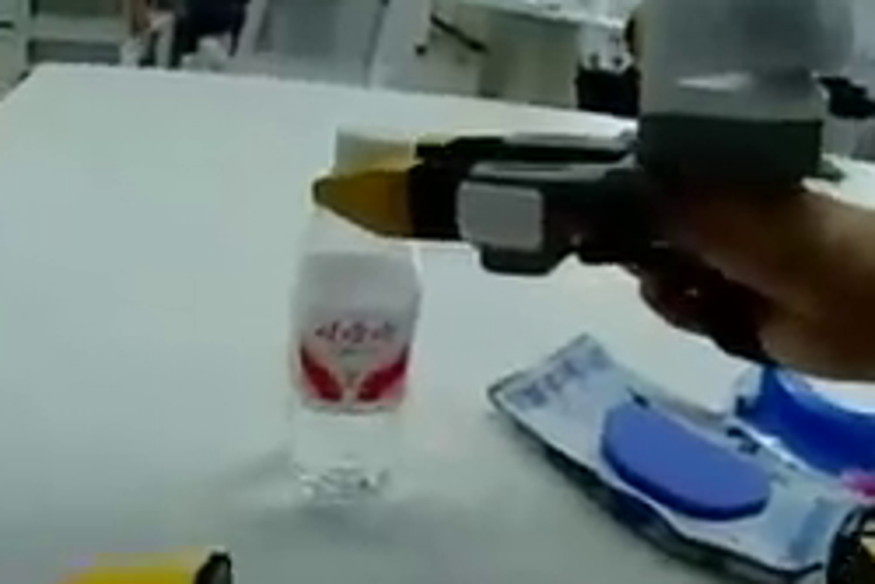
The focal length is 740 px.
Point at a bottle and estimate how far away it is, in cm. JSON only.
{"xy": [355, 309], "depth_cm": 28.7}
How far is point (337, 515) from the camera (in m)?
0.33
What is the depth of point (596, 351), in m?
0.48
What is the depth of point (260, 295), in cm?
49.8
